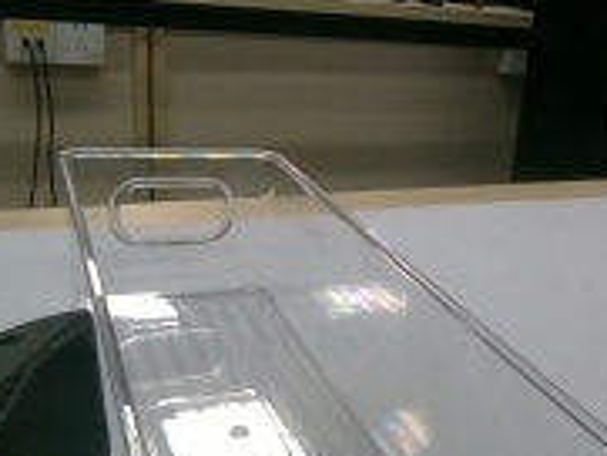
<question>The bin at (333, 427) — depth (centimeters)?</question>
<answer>27.4 centimeters</answer>
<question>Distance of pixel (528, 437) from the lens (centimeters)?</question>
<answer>17.6 centimeters</answer>
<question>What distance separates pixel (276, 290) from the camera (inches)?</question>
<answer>14.4 inches</answer>
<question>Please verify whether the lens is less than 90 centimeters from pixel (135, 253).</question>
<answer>yes</answer>
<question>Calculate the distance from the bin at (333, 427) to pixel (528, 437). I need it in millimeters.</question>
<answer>110 millimeters</answer>
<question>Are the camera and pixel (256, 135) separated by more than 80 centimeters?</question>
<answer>yes</answer>
